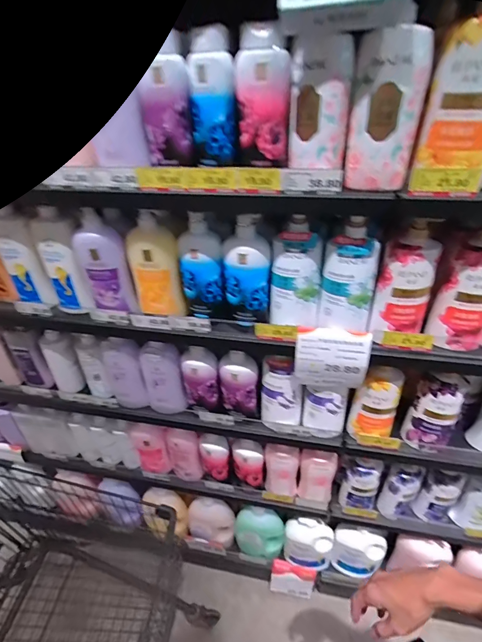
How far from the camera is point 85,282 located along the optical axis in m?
0.801

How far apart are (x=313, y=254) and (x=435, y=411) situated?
455 millimetres

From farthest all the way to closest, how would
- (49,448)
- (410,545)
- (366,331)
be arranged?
1. (49,448)
2. (410,545)
3. (366,331)

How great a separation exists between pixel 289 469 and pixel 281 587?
0.587 metres

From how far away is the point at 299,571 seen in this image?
1238mm

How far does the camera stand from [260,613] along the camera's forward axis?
123.5 cm

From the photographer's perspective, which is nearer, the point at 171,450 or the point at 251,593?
the point at 171,450

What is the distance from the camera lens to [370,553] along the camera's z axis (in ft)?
3.767

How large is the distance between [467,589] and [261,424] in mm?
548

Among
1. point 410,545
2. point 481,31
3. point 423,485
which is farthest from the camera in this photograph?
point 410,545

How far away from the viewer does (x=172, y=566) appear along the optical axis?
1.230 metres

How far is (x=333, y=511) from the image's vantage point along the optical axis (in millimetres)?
1102

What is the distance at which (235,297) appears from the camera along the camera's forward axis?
73.7 centimetres

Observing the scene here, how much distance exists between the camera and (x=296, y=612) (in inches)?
49.42

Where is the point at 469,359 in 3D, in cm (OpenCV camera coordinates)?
(43.4, 7.4, 68.0)

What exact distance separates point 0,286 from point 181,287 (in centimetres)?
48.5

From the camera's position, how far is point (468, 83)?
0.493 m

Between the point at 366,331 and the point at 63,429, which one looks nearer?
the point at 366,331

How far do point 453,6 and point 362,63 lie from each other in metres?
0.219

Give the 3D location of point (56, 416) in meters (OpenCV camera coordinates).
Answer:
(-0.597, 0.310, 1.156)

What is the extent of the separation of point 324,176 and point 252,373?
466 millimetres

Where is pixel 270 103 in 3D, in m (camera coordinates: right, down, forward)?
(0.044, -0.322, 0.529)

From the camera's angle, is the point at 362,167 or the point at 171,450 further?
the point at 171,450
